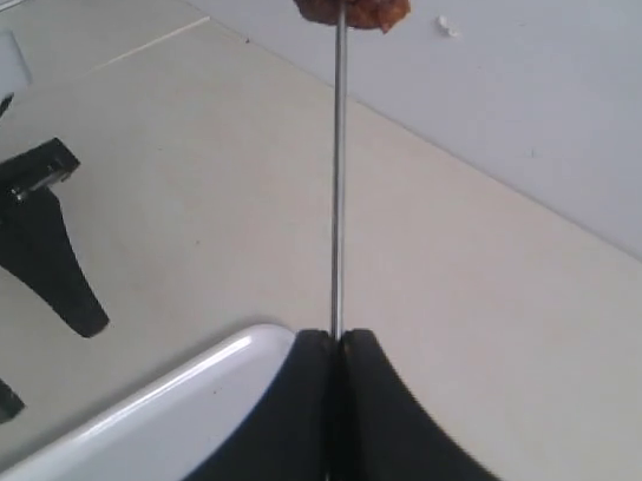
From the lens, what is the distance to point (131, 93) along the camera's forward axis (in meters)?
0.759

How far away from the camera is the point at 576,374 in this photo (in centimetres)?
35.9

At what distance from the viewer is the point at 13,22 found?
1.052 meters

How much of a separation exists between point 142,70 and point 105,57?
0.093 m

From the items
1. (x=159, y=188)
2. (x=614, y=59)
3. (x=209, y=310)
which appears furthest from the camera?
(x=159, y=188)

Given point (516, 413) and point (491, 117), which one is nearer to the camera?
point (516, 413)

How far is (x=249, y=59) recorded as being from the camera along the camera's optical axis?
76.8cm

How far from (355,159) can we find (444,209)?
0.378 feet

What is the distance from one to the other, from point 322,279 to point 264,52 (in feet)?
1.414

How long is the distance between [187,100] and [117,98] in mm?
106

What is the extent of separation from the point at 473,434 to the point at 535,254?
0.152 meters

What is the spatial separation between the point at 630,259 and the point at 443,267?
0.425 ft

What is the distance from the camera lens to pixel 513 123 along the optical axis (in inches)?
17.73

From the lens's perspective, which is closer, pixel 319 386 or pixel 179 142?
pixel 319 386

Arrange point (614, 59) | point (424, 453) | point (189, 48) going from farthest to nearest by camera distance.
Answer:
point (189, 48)
point (614, 59)
point (424, 453)

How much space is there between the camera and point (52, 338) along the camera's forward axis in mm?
471

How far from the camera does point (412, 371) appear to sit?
38.3 centimetres

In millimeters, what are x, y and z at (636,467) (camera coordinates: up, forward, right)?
(-120, 315, 168)

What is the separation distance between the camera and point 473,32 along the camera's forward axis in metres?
0.437

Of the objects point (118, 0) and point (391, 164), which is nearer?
point (391, 164)

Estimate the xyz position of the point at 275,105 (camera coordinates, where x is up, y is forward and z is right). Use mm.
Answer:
(157, 669, -53)

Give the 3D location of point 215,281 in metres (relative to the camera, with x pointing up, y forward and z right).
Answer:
(-0.033, 0.480, -0.086)

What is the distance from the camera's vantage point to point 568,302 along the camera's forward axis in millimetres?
397
